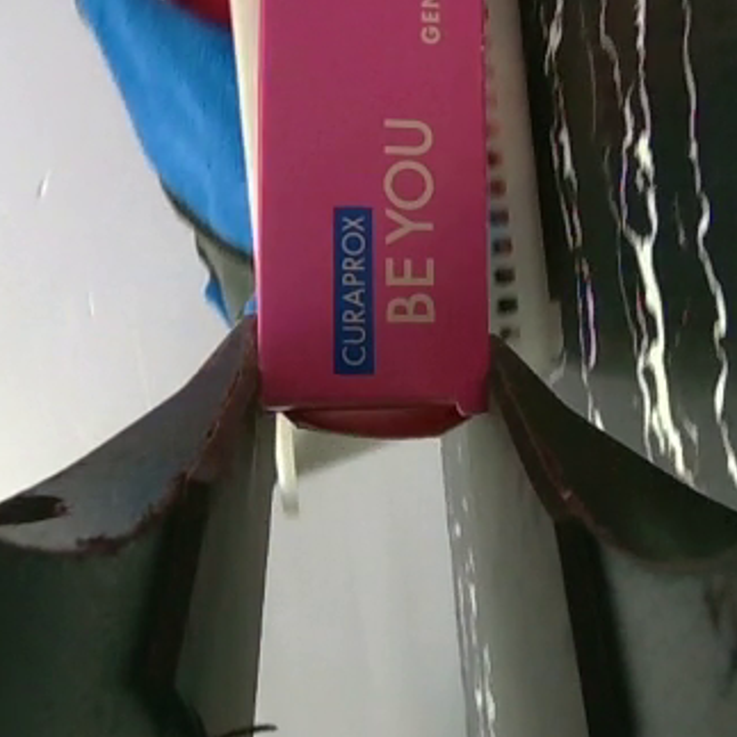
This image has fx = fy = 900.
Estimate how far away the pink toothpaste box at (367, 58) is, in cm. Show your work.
Physical size: about 3.1 cm
Opposite edges: (261, 58), (482, 58)
Size in pixels = 482 - 261 = 221 px
Distance from the camera = focal length * physical size / size in pixels = 900 * 3.1 / 221 = 12.6 cm
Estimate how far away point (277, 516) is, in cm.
69.0
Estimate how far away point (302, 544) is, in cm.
69.3
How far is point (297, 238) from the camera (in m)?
0.121
